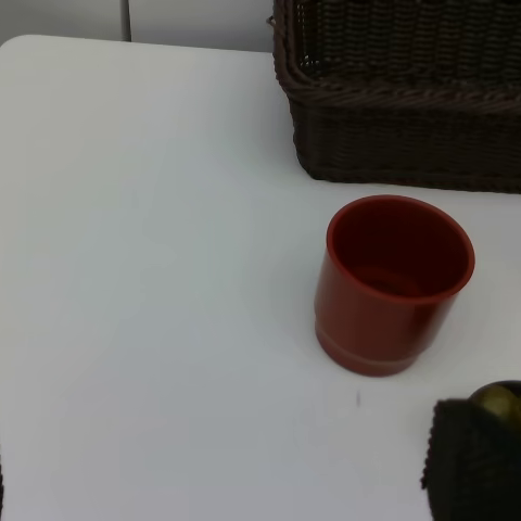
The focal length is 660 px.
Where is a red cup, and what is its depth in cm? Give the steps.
Pixel: (399, 261)
Opposite edges: (334, 360), (427, 204)
Size in the image = √((427 - 334)² + (360 - 204)²) = 182 px
True size ≈ 10.9 cm
Depth = focal length · true size / size in the image = 660 · 10.9 / 182 = 39.5 cm
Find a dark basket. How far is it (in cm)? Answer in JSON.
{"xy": [409, 91], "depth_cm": 43.4}
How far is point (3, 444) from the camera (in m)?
0.373
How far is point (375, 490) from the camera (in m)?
0.365
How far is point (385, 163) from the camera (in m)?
0.496
